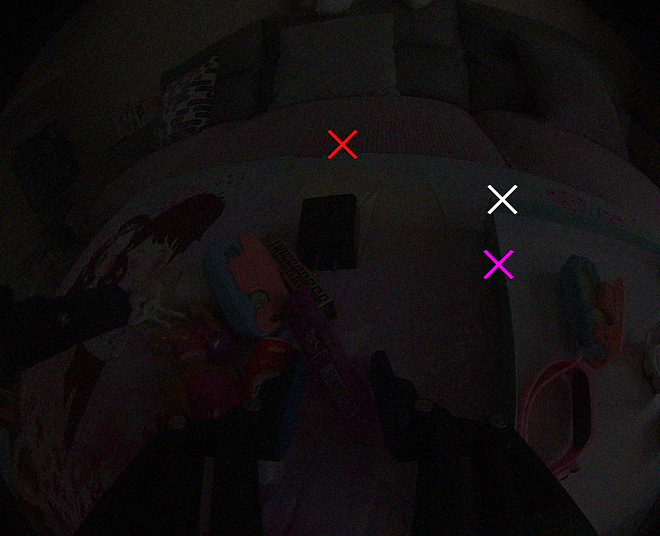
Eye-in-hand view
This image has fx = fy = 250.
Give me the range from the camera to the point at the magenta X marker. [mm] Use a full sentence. Seen from the camera, the point at the magenta X marker lies at a depth of 123 millimetres.
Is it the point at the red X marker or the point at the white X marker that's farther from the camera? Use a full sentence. As for the point at the red X marker and the point at the white X marker, the farther away is the point at the red X marker.
